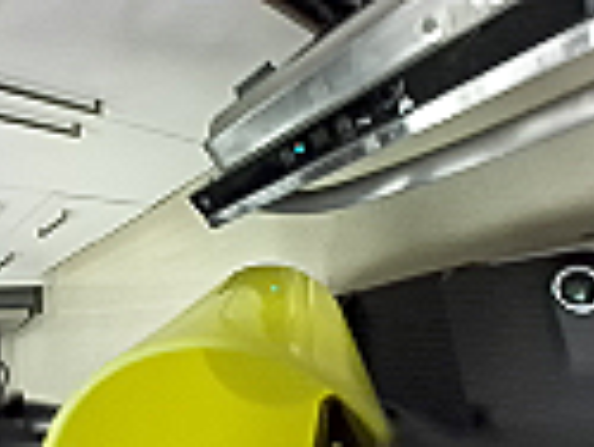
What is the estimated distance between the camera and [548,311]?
1.803ft

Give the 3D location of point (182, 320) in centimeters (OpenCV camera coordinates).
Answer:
(-3.5, 3.0, 13.1)

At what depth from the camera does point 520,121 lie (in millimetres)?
353

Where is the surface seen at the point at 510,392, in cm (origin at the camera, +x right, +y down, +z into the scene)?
(27.9, 22.1, 56.5)

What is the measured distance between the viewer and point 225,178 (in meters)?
0.465

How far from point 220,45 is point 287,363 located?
82.8 centimetres

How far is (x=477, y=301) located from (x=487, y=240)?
0.301 metres

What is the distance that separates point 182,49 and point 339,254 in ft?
2.002

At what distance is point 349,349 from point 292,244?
1105mm

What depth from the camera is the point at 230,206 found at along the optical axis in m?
0.455

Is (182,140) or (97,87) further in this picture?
(182,140)

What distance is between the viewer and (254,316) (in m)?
0.125

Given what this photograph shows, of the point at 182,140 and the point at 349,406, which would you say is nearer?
the point at 349,406

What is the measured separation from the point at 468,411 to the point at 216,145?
49.2 cm

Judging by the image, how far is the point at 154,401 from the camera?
0.416 feet

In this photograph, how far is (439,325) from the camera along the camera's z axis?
0.679m

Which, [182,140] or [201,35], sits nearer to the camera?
[201,35]

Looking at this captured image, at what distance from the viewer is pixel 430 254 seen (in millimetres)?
953

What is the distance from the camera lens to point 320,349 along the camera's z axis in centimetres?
11.8

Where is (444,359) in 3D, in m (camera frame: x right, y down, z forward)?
(0.225, 0.208, 0.661)

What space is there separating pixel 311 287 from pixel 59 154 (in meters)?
1.157

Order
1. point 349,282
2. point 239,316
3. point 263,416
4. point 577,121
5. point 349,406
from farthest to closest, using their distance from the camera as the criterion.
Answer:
point 349,282, point 577,121, point 263,416, point 239,316, point 349,406

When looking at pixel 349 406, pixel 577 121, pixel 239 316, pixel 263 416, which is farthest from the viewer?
pixel 577 121
